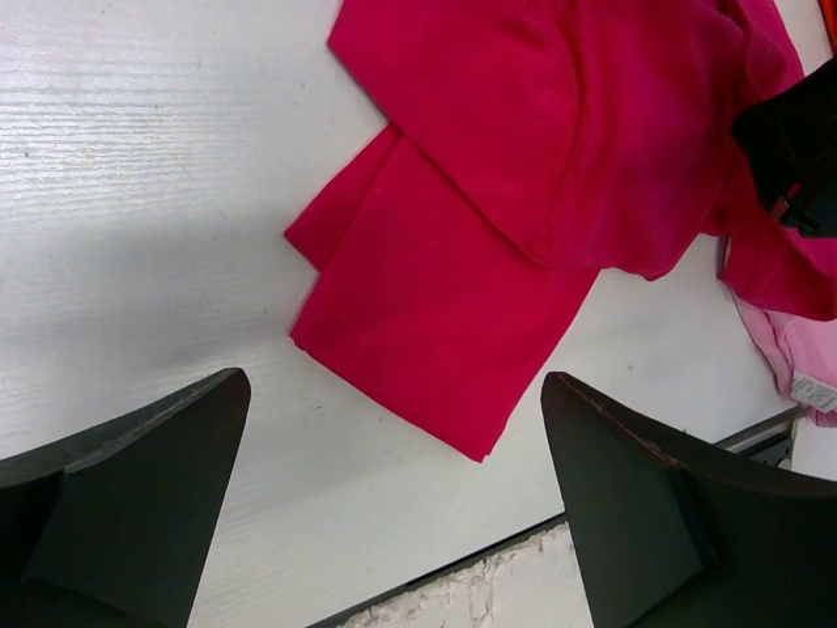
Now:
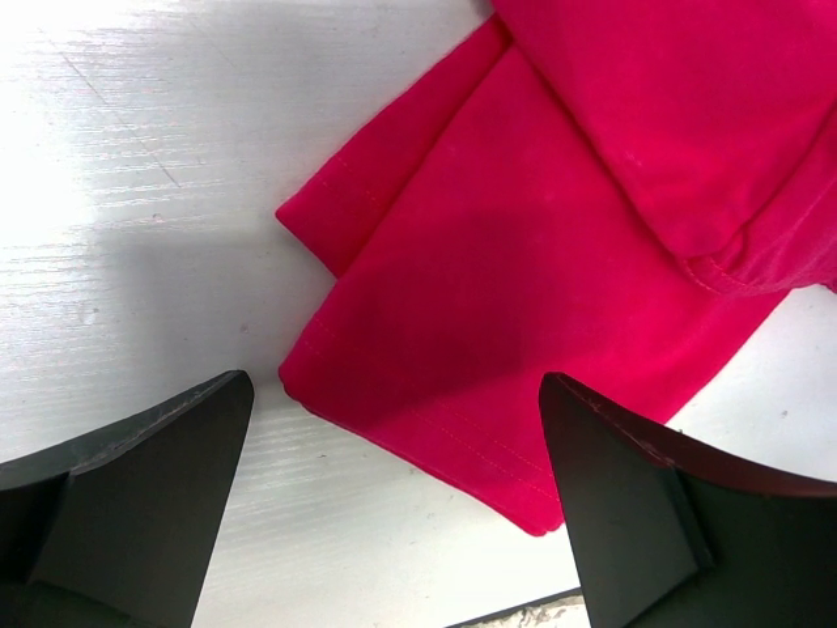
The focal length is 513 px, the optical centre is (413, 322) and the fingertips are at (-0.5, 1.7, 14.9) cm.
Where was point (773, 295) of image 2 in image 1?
[588, 271]
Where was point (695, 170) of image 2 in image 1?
[511, 192]
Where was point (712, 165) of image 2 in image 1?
[519, 188]
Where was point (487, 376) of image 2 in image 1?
[422, 335]
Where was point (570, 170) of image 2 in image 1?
[446, 200]
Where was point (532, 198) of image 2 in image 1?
[428, 217]
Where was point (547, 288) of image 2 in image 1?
[447, 273]
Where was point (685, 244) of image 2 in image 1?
[519, 235]
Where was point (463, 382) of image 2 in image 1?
[408, 340]
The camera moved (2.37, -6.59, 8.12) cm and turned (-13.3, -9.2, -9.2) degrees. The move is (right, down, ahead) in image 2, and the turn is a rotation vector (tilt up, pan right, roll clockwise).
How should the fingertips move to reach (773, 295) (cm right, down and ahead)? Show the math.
In image 1: (588, 271)
Lens distortion: small
Without the rotation = (588, 271) rotated by (13.3, 9.2, 9.2) degrees = (714, 177)
Parallax in y = 177 - 295 = -118 px
Pixels from centre = 177 - 322 = -145 px
Depth = (focal length * move down - pixels from centre * move ahead) / parallax = (513 * (-6.59) - (-145) * 8.12) / (-118) = (-3380.67 - (-1177.4)) / (-118) = -2203.27 / (-118) = 18.7 cm
Right of the camera ≈ 13.4 cm
Down from the camera ≈ -1.0 cm
Offset = (right, down, depth) - fingertips = (13.4, -1.0, 18.7) - (-0.5, 1.7, 14.9) = (13.9, -2.7, 3.8) cm
Is that point where the fingertips would close? no
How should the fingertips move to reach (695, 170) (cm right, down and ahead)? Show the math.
In image 1: (511, 192)
Lens distortion: small
Without the rotation = (511, 192) rotated by (13.3, 9.2, 9.2) degrees = (647, 72)
Parallax in y = 72 - 170 = -98 px
Pixels from centre = 72 - 322 = -250 px
Depth = (focal length * move down - pixels from centre * move ahead) / parallax = (513 * (-6.59) - (-250) * 8.12) / (-98) = (-3380.67 - (-2030)) / (-98) = -1350.67 / (-98) = 13.8 cm
Right of the camera = (x - centre x) * depth / focal length = (695 - 413) * 13.8 / 513 = 7.6 cm
Down from the camera = (y - centre y) * depth / focal length = (170 - 322) * 13.8 / 513 = -4.1 cm
Offset = (right, down, depth) - fingertips = (7.6, -4.1, 13.8) - (-0.5, 1.7, 14.9) = (8.1, -5.8, -1.1) cm
Is that point where the fingertips would close? no
